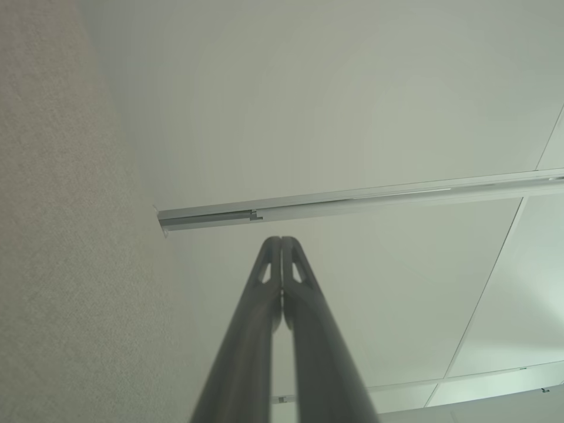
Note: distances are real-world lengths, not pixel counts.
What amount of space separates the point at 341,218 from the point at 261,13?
488mm

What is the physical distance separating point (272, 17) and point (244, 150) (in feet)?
0.858

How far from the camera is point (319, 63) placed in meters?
0.583

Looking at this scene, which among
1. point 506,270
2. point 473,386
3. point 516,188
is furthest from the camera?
point 473,386

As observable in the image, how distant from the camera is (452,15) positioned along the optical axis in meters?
0.547

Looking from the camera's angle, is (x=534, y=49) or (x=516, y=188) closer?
(x=534, y=49)

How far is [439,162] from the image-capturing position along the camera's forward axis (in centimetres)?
70.3

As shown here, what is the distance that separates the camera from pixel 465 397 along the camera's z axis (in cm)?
123.9

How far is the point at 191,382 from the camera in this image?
0.444 m

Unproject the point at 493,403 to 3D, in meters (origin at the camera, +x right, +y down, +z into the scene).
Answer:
(1.011, 0.918, 1.264)

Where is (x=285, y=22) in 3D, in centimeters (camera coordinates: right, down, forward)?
(0.7, -35.3, 54.0)

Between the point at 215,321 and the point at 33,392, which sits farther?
the point at 215,321

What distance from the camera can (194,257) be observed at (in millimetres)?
798

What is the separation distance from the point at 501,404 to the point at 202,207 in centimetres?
164.6

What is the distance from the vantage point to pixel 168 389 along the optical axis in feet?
1.157

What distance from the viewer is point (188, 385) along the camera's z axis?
0.431 m

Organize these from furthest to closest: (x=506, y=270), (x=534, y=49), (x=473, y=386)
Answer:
(x=473, y=386) > (x=506, y=270) > (x=534, y=49)

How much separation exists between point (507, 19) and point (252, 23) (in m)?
0.503

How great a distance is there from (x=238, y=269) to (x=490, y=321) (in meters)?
0.903

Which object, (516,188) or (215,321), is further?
(215,321)

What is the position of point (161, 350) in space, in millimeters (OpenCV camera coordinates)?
(-149, 173, 346)

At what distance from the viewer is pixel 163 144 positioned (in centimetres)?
63.5

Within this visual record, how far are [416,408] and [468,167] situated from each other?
1182 mm
